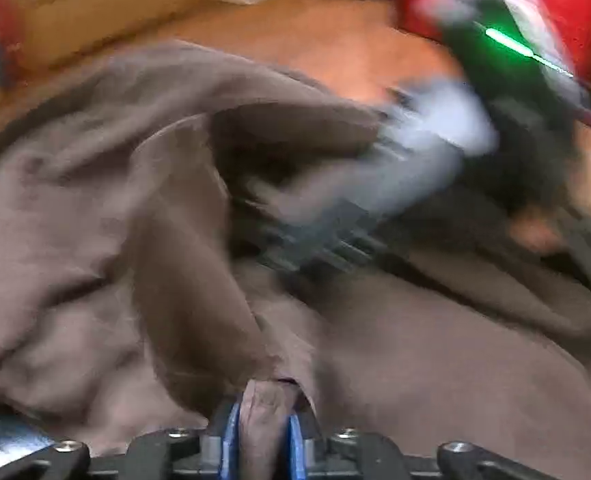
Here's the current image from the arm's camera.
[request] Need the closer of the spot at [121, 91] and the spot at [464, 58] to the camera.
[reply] the spot at [464, 58]
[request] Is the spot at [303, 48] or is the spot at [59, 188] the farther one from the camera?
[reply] the spot at [303, 48]
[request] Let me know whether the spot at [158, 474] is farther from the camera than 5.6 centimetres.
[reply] yes
